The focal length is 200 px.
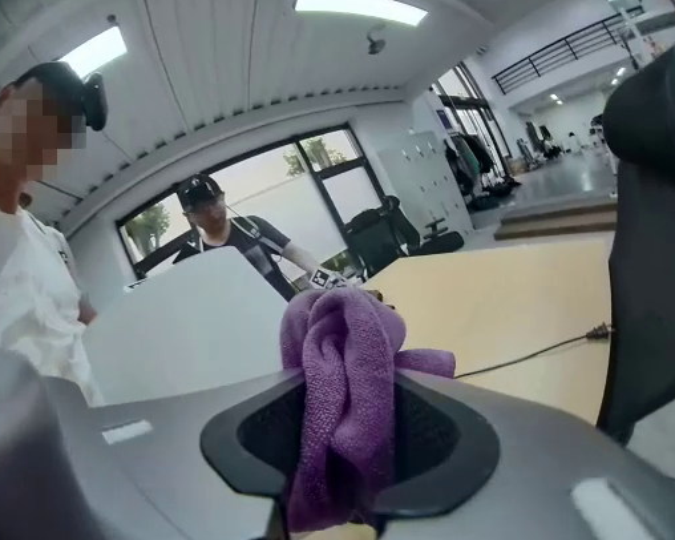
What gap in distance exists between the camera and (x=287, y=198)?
8.447 ft

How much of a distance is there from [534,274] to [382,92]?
11.866ft

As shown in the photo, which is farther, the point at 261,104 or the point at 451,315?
the point at 261,104

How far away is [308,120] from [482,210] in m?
3.033

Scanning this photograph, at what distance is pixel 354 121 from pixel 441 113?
1946 millimetres

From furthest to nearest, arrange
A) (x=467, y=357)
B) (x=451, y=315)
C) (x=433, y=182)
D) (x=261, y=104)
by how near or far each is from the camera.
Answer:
(x=433, y=182), (x=261, y=104), (x=451, y=315), (x=467, y=357)

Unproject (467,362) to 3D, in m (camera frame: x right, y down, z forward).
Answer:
(0.253, 0.183, 0.330)

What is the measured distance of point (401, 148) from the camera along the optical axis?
228.7cm

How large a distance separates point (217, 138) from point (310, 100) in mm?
1292

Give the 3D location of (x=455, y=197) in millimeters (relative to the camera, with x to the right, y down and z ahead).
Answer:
(1757, -1097, 2639)

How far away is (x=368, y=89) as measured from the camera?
2.487 m

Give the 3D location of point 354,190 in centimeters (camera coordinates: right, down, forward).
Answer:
(24.0, -118.0, 286.3)

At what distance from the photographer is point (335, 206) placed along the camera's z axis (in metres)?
2.758

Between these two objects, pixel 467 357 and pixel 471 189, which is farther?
pixel 471 189

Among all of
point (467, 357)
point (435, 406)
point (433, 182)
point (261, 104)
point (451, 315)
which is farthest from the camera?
point (433, 182)

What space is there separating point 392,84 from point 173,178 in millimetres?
3477

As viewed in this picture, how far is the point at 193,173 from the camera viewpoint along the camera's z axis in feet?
6.891

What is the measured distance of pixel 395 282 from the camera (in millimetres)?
889

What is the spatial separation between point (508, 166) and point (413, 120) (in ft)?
8.353

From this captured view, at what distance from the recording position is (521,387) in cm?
21.9

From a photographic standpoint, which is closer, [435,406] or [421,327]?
[435,406]

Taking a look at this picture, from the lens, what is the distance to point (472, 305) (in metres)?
0.471

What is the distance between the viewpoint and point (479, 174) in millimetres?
2806
